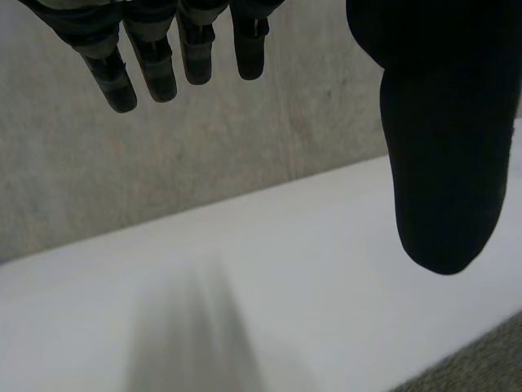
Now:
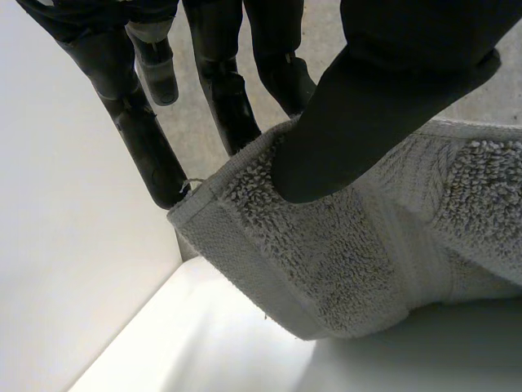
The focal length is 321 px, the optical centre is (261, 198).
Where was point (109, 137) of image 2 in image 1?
out of view
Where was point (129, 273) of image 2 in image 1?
out of view
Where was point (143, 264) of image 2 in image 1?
out of view
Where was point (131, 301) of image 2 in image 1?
out of view
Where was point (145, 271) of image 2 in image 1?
out of view
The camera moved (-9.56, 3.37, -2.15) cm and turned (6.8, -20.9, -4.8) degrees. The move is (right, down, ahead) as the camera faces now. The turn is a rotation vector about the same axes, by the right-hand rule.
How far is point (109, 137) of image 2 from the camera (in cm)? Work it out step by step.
Match in image 1: out of view, so can't triangulate
Depth by eye: about 48.2 cm
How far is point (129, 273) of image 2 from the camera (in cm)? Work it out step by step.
Match in image 1: out of view, so can't triangulate
Depth by eye: about 46.1 cm
